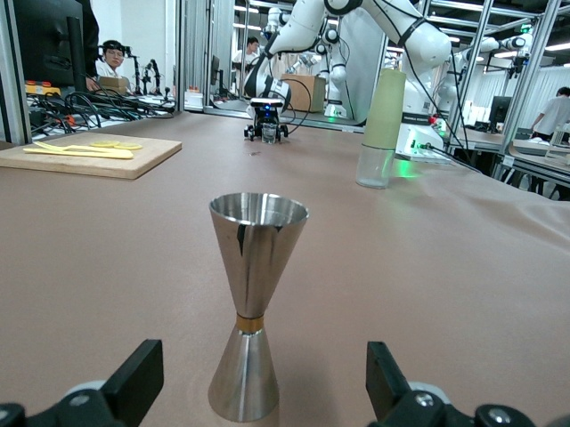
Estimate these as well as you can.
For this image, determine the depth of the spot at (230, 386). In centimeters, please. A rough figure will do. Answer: Approximately 19 cm
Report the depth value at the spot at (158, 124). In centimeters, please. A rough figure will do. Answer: Approximately 130 cm
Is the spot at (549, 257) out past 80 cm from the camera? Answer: No
